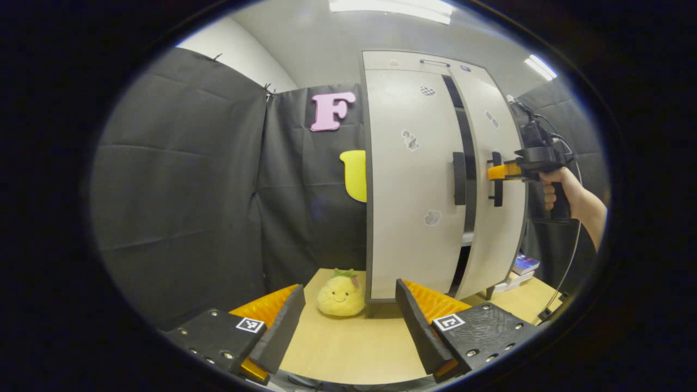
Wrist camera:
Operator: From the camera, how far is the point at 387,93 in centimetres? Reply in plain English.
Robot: 40.9 centimeters from the camera.
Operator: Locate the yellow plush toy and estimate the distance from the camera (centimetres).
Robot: 341,294, 53.3 centimeters
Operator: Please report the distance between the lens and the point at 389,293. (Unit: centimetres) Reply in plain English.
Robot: Looks like 45.8 centimeters.
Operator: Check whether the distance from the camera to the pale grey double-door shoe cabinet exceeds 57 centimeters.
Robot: no
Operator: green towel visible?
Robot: no
